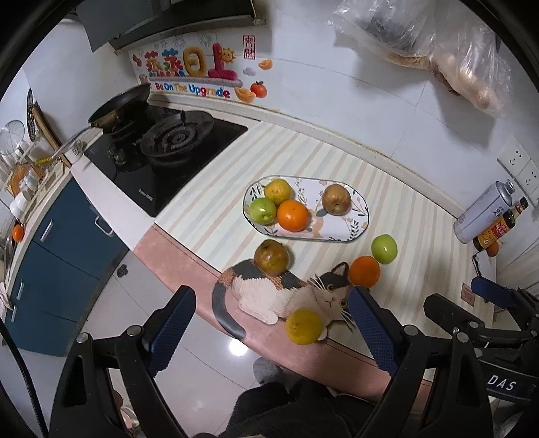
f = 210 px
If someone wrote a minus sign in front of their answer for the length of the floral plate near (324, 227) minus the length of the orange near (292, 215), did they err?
Yes
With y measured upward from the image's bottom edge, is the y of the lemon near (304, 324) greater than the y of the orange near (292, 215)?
No
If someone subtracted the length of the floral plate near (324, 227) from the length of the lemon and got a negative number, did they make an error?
No
